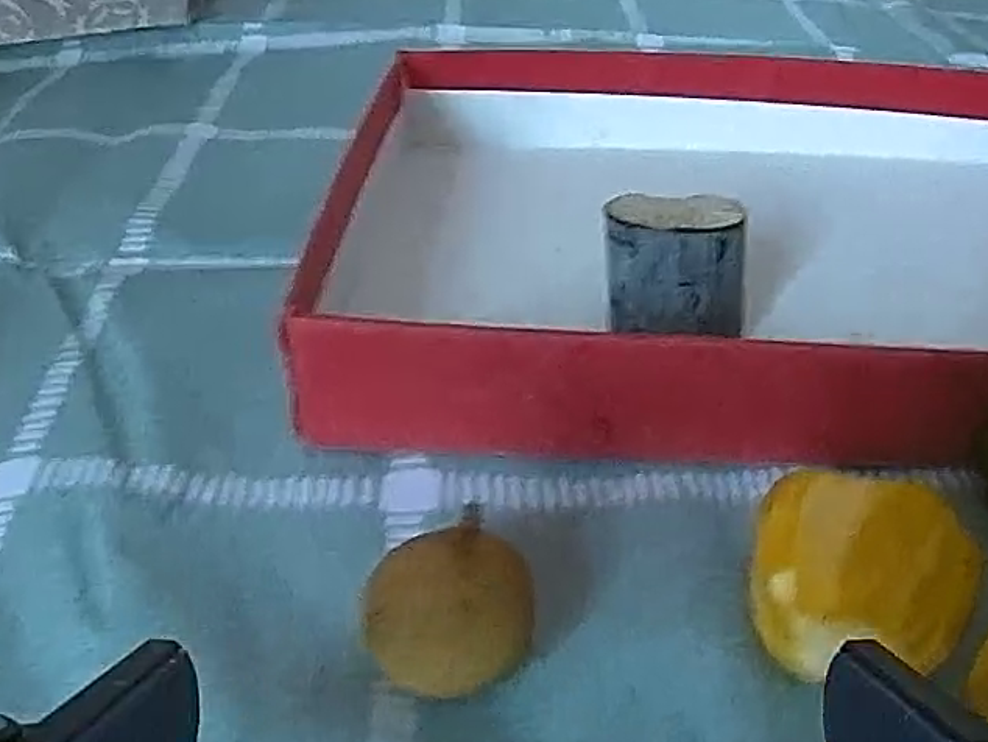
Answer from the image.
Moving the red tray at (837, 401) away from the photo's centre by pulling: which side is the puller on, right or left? right
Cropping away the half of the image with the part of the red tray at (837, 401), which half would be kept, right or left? left
